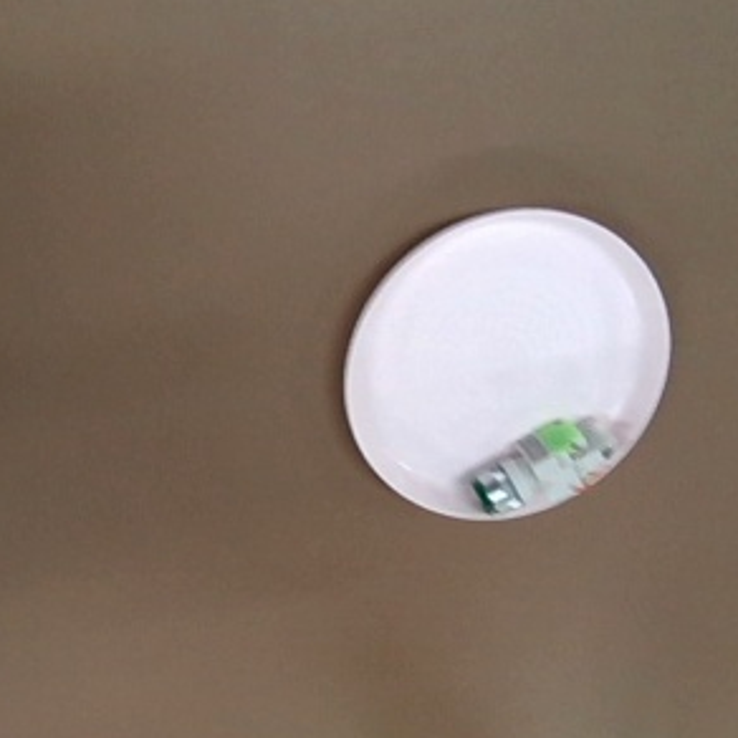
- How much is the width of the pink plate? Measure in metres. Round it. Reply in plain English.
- I'd put it at 0.19 metres.
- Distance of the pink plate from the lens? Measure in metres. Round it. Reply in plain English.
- Roughly 0.56 metres.
